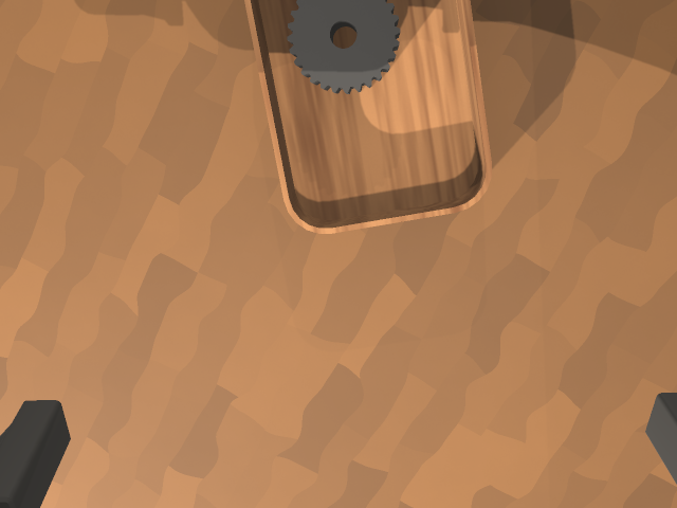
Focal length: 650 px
### Estimate the camera's range to the surface at column 178, row 129.
about 0.330 m

### Relative to the camera, is the gear near column 353, row 59 farther off than the surface at column 87, row 364? Return a boolean.
false

### distance from camera to the tray near column 380, row 128?
about 0.321 m

### What depth would a depth sensor at the camera report for the surface at column 160, row 435?
about 0.367 m

### Any idea how far the tray near column 380, row 128 is from the surface at column 114, row 121?
about 0.136 m

